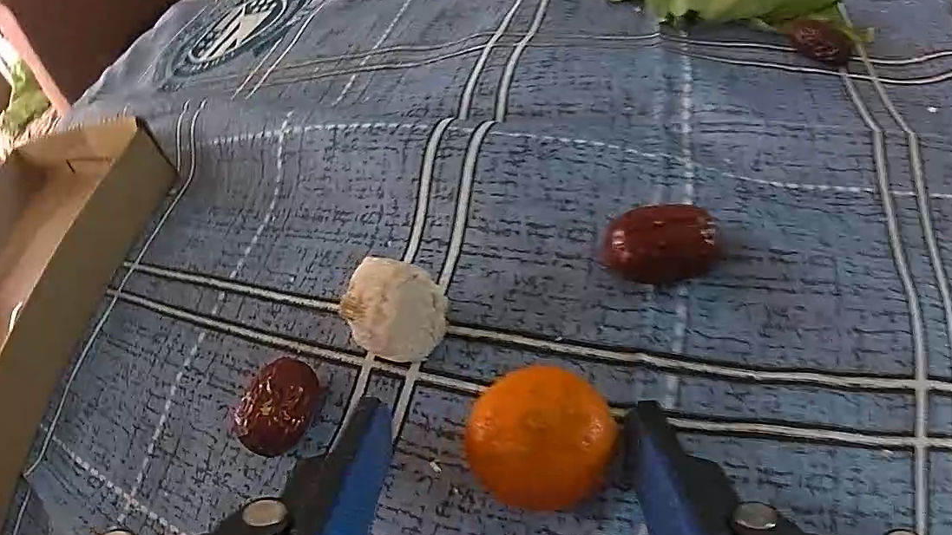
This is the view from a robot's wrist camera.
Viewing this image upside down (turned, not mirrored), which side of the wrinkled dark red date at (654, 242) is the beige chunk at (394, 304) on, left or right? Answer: Right.
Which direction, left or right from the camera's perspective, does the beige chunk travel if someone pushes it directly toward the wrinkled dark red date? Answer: Right.
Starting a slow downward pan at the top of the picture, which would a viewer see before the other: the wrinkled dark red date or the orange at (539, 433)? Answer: The wrinkled dark red date.
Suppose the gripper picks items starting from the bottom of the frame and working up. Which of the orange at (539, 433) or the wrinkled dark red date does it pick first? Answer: The orange.
